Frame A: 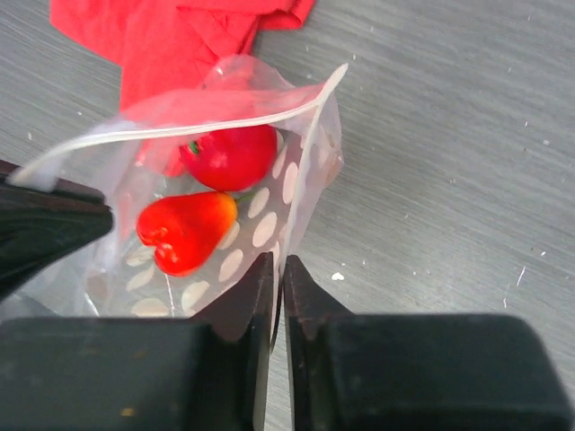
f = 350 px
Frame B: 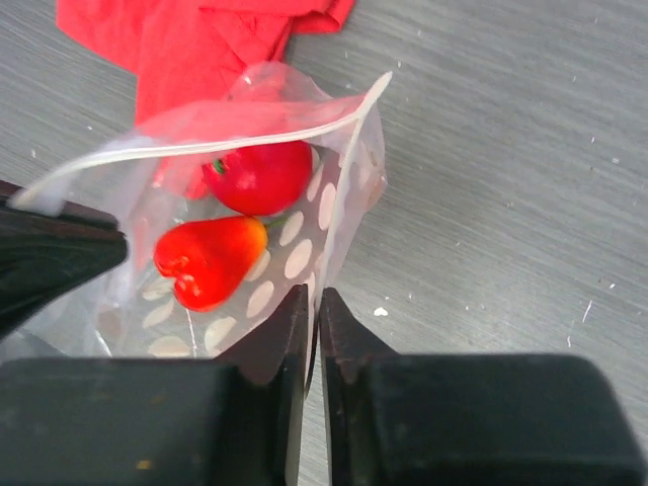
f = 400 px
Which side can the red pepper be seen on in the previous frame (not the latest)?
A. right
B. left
B. left
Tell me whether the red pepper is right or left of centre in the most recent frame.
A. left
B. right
A. left
